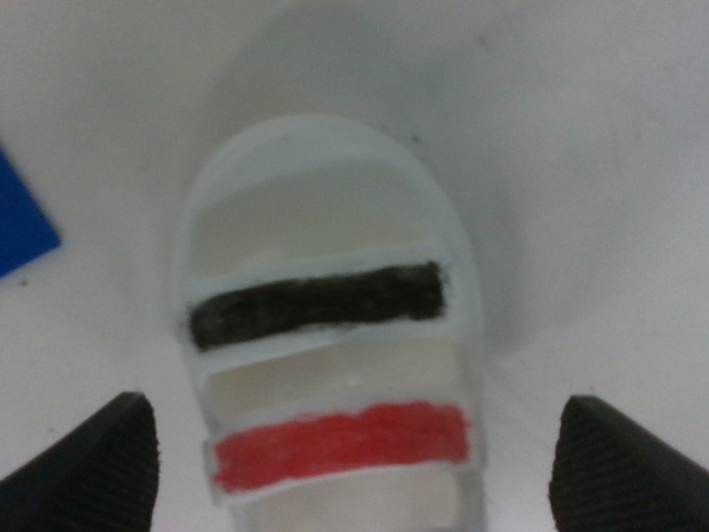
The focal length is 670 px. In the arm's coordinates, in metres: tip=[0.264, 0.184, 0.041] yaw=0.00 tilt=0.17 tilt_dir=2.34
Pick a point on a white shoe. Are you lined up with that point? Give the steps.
White shoe: pixel (328, 340)
Spot straight below the gripper: (356, 442)
Gap right in the picture: about -0.005 m
Gap up in the picture: about 0.020 m
Picture right, in the arm's axes = (cos(yaw), sin(yaw)) = (cos(0.00), sin(0.00)) = (1.000, 0.000)
Picture up, in the arm's axes = (-sin(yaw), cos(yaw)) = (0.000, 1.000)
Move = gap right * picture right + gap up * picture up = -0.005 * (1.000, 0.000) + 0.020 * (0.000, 1.000) = (-0.005, 0.020) m
Goal = tip + move = (0.264, 0.184) + (-0.005, 0.020) = (0.259, 0.204) m
Length of the move = sqrt((-0.005)^2 + 0.020^2) = 0.021 m
Lined up (within 0.02 m)? 0.021 >= 0.02, so no
